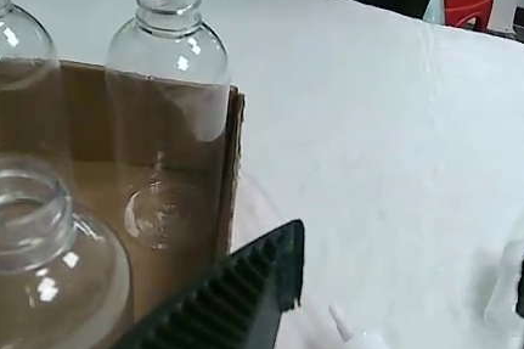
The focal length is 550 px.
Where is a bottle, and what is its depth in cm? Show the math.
Location: (165, 68)
Edges: (114, 116), (223, 125)
Size in pixels = sqrt((223 - 114)**2 + (125 - 116)**2) = 109 px
True size ~ 3.6 cm
Depth = focal length * true size / size in pixels = 550 * 3.6 / 109 = 18.2 cm
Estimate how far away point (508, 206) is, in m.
0.293
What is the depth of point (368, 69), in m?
0.360
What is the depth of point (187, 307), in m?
0.097
